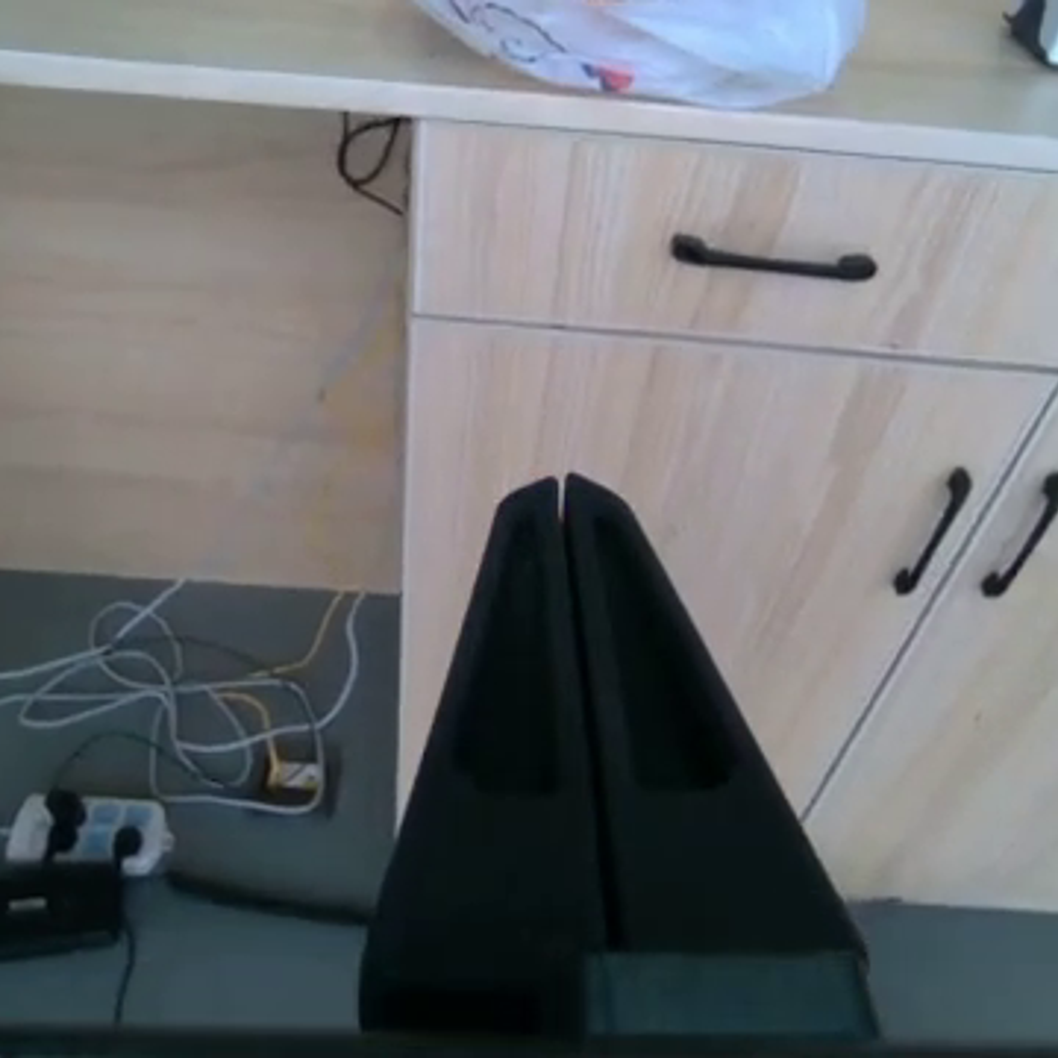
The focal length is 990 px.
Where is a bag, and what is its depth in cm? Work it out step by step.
Position in the image: (718, 54)
Opposite edges: (483, 54), (844, 54)
Size in the image = 844 − 483 = 361 px
Physical size ≈ 18.8 cm
Depth = focal length × physical size / size in the image = 990 × 18.8 / 361 = 51.6 cm
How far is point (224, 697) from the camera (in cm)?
137.9
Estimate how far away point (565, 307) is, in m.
0.645
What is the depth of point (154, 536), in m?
1.456
